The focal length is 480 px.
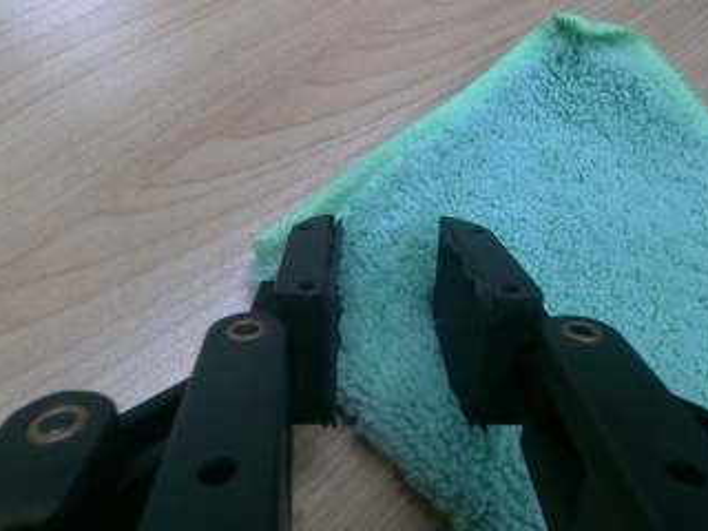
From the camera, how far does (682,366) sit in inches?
3.99

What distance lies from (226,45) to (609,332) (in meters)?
0.13

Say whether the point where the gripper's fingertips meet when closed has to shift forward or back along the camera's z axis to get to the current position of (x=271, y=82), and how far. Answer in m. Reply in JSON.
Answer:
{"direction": "forward", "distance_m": 0.024}

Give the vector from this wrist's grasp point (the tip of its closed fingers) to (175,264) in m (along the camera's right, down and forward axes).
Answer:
(-0.052, -0.002, 0.001)

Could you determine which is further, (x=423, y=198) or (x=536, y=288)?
(x=423, y=198)

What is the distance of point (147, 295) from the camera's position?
109 mm

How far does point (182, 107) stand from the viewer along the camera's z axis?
13.0 cm

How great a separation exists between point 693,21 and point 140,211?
0.19 metres

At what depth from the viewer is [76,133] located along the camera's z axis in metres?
0.12

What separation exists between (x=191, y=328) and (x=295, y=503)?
0.04 meters

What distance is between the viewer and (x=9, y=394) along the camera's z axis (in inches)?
3.88

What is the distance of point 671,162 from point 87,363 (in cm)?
15.2

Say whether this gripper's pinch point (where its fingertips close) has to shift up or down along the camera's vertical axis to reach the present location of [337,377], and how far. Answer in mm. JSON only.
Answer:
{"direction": "down", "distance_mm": 19}

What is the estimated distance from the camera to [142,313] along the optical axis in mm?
108

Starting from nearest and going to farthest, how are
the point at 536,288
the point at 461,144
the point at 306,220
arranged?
the point at 536,288 → the point at 306,220 → the point at 461,144

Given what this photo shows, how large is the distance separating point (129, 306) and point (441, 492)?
0.08m

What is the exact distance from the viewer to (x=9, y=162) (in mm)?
118

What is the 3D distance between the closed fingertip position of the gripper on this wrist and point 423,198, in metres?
0.02

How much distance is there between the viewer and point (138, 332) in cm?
10.6

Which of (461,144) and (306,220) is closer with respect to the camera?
(306,220)

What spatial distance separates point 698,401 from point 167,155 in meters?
0.14

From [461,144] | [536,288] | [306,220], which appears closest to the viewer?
[536,288]

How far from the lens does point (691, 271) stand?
11.1cm

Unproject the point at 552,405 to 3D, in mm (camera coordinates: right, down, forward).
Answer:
(29, 20, 69)

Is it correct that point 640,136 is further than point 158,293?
Yes

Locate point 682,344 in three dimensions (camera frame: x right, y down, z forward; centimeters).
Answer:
(7.2, 1.7, 10.3)

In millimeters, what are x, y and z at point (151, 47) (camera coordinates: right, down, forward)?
(-58, -62, 136)
